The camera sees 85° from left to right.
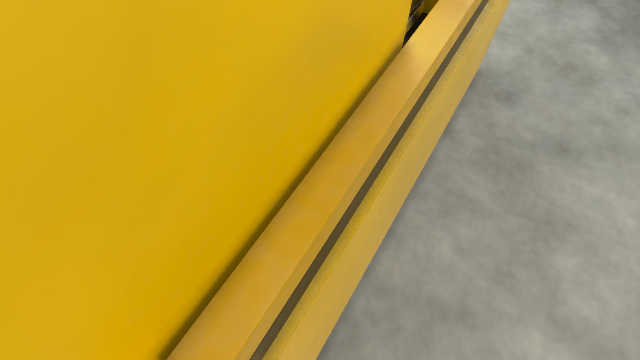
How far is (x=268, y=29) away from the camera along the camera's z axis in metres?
0.315

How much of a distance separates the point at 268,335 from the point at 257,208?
7.52 inches

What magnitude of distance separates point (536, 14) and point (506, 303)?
195.7 cm

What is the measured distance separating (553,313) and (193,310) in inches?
54.77

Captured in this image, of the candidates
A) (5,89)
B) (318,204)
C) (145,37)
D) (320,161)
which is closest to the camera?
(5,89)

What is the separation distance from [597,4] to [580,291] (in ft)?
6.770

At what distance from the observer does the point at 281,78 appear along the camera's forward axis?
37.3cm

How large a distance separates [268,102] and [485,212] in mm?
1418

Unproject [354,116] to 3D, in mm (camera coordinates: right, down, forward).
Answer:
(60, -111, 608)

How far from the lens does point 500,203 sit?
1555mm

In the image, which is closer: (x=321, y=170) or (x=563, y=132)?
(x=321, y=170)

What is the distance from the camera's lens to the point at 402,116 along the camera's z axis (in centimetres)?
65.2

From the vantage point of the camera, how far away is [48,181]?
0.201 meters

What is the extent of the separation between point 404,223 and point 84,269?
1.373 metres

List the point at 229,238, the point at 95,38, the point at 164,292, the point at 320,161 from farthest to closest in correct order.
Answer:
1. the point at 320,161
2. the point at 229,238
3. the point at 164,292
4. the point at 95,38

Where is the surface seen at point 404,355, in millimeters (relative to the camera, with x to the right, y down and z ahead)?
(301, 625, 1241)

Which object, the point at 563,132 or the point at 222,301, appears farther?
the point at 563,132

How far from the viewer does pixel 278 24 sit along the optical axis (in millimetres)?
325

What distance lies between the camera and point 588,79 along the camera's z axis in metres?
1.957

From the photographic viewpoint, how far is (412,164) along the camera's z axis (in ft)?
3.493

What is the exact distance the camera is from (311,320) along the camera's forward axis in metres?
0.679

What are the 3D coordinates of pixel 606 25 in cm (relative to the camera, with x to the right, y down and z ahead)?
(181.7, -98.0, 221.0)

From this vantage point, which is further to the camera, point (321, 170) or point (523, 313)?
point (523, 313)
